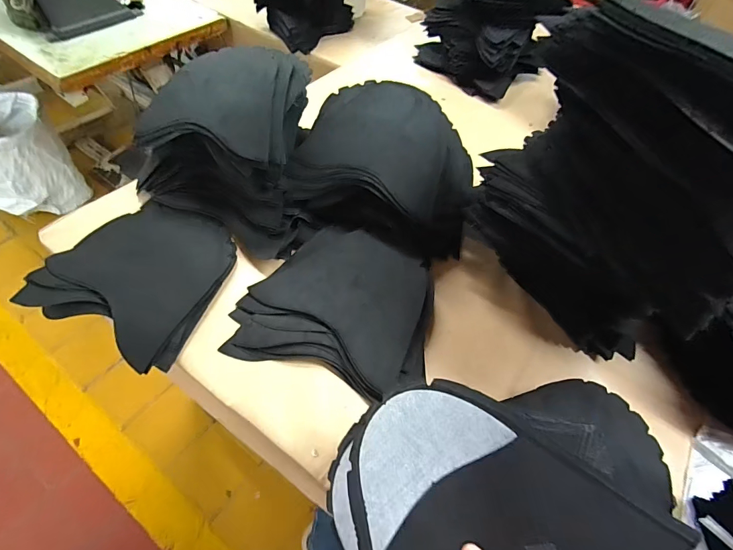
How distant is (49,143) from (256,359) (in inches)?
59.74

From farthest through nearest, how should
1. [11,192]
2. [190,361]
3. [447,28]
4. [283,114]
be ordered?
[11,192] > [447,28] > [283,114] > [190,361]

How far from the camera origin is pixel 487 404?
326 millimetres

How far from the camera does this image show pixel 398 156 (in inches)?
22.83

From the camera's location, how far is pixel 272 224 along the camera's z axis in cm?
62.5

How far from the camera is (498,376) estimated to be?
529 millimetres

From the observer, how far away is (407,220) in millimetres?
585

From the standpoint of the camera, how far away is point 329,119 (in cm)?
62.5

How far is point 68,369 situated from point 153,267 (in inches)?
35.72

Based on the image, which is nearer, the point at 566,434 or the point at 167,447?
the point at 566,434

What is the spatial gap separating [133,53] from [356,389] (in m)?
1.160

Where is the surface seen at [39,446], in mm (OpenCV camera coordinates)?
(-962, 504, 1107)

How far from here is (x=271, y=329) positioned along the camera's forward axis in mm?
538

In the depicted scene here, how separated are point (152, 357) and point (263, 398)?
15.6 cm

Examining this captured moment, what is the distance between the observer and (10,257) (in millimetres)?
1403

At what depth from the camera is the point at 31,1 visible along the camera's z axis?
3.296ft

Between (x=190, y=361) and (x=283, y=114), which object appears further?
(x=283, y=114)

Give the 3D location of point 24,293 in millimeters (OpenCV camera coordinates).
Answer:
(-489, 26, 539)

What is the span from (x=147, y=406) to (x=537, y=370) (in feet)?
3.727

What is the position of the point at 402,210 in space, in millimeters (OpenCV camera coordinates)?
(55, -99, 583)

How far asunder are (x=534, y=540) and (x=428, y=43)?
109.4 cm

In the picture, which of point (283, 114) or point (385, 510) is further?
point (283, 114)

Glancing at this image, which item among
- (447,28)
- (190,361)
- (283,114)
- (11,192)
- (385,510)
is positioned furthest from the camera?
(11,192)
